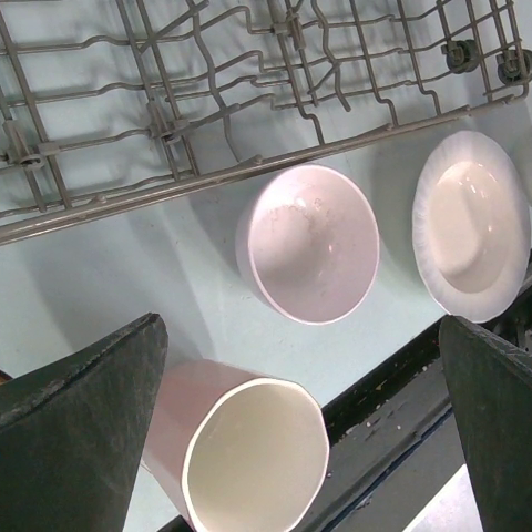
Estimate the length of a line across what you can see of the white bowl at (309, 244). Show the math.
Real size ~ 11.0 cm
Edge pixels: (314, 165), (314, 324)
Size in the image = 324 - 165 = 159 px
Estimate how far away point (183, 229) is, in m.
0.33
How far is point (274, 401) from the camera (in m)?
0.27
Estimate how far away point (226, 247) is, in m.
0.35
